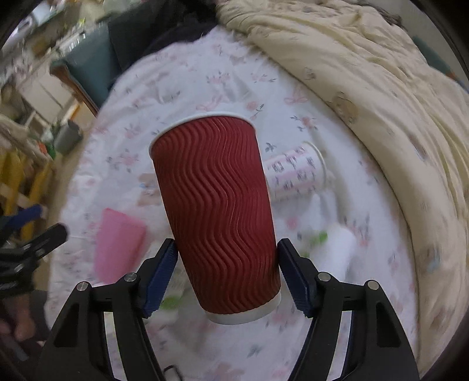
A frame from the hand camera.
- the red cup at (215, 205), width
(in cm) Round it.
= 6
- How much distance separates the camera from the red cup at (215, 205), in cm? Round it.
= 9
